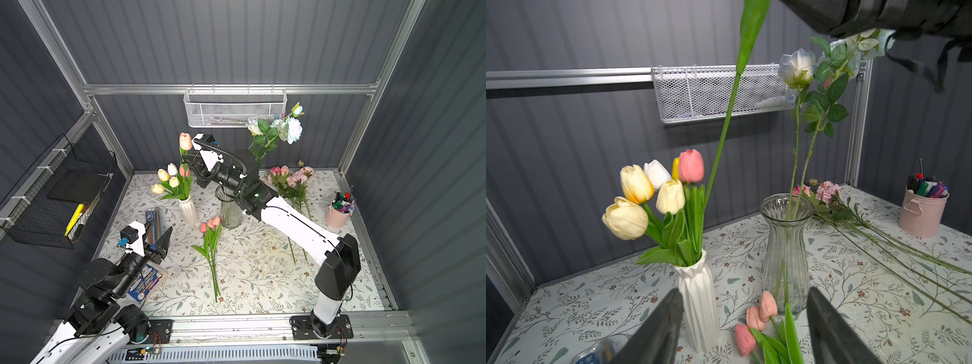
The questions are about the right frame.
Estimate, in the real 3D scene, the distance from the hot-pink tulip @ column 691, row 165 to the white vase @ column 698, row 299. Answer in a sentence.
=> A string stretched from the hot-pink tulip @ column 691, row 165 to the white vase @ column 698, row 299 would measure 20.2 centimeters.
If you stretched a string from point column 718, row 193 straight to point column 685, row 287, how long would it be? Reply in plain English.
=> Straight-line distance, point column 718, row 193 to point column 685, row 287: 40.2 centimeters.
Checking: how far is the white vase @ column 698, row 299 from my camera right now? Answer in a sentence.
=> The camera is separated from the white vase @ column 698, row 299 by 32.8 centimeters.
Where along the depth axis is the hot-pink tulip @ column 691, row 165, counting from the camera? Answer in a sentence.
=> The hot-pink tulip @ column 691, row 165 appears at a camera distance of 27.7 centimeters.
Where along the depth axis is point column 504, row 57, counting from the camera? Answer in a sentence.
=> Seen from the camera, point column 504, row 57 lies at a depth of 43.1 centimeters.
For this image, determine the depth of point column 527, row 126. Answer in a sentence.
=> Seen from the camera, point column 527, row 126 lies at a depth of 47.6 centimeters.
